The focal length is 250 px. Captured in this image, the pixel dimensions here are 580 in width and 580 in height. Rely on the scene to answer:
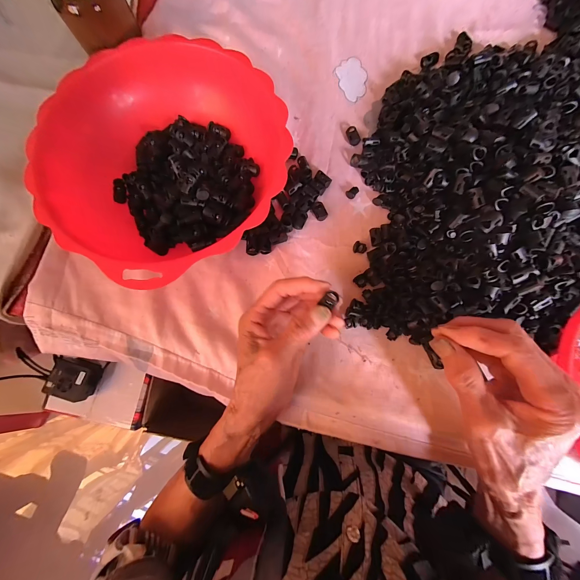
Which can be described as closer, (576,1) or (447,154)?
(447,154)

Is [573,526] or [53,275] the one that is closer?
[53,275]

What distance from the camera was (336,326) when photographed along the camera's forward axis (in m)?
0.213

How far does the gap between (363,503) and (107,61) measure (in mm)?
533

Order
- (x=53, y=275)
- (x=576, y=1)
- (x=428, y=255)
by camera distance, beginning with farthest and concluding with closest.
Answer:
(x=576, y=1)
(x=53, y=275)
(x=428, y=255)

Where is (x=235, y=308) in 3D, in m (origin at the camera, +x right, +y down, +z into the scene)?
(-0.061, 0.020, 0.283)

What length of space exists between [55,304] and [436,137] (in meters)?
0.443

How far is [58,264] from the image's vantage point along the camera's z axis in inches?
11.53

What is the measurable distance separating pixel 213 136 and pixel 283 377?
0.924 feet

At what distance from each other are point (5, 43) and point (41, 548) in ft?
5.117

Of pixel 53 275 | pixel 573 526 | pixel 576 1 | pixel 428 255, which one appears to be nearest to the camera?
pixel 428 255

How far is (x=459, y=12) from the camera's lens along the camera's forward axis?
1.162 feet

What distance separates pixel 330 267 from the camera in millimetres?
285

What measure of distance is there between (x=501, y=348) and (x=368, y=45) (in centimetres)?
40.8

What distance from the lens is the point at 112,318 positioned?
28.5 centimetres

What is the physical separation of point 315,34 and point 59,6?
0.987 ft

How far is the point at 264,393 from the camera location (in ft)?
0.653

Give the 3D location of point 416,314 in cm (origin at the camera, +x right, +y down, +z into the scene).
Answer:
(12.6, 2.4, 25.4)

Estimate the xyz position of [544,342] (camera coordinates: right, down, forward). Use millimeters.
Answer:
(247, 51, 247)

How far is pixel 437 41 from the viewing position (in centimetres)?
34.0

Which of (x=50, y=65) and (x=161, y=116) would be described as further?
(x=50, y=65)

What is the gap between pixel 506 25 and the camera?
1.126ft

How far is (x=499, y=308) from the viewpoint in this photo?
240 millimetres
